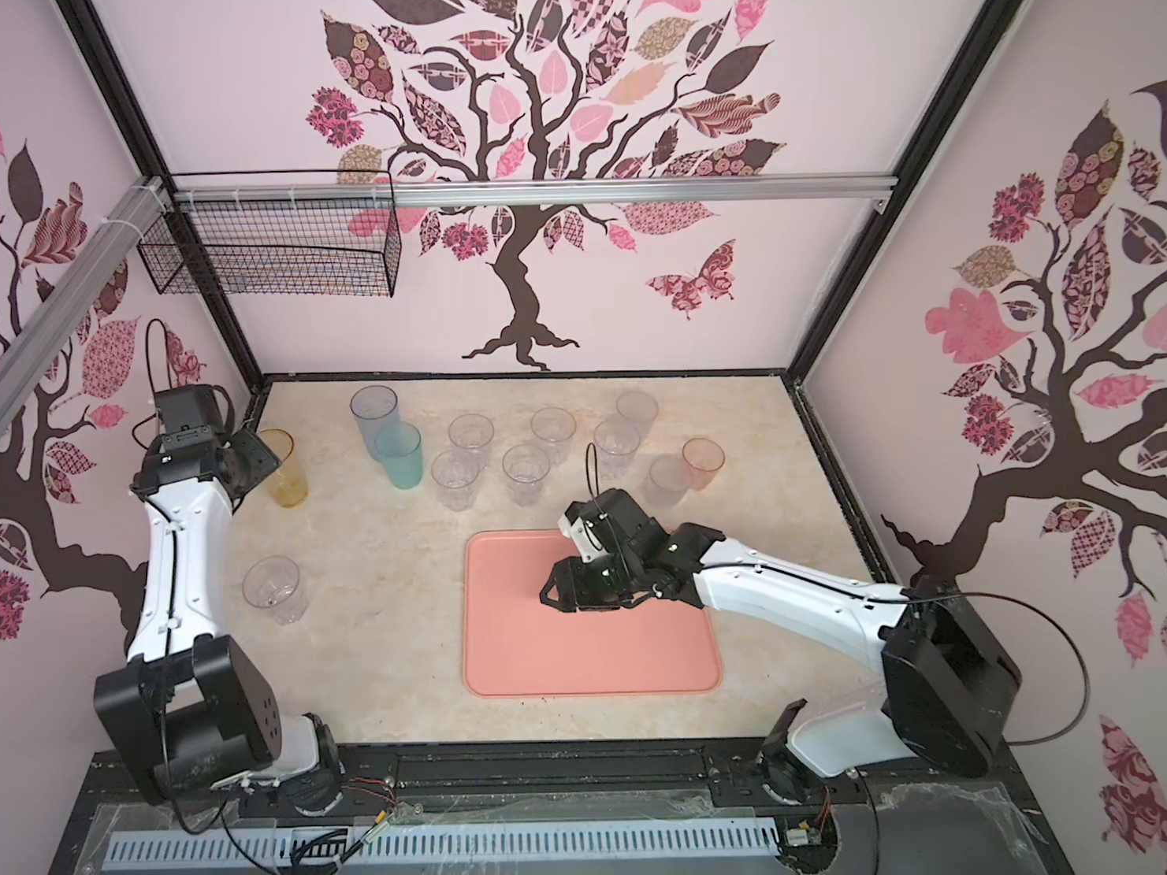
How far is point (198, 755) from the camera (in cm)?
42.7
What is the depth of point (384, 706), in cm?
82.2
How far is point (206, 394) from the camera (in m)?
0.64
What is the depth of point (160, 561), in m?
0.47
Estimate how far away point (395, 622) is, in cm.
89.9
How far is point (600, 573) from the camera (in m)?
0.72
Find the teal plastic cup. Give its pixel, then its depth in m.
(400, 446), 1.083 m
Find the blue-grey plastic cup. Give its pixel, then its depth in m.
(374, 408), 1.043 m
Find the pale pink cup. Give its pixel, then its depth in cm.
(669, 480), 105.1 cm
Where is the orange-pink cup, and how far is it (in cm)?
(704, 457), 100.6 cm
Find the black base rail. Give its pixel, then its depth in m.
(133, 811), 0.748 m
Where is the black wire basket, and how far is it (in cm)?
(351, 247), 81.1 cm
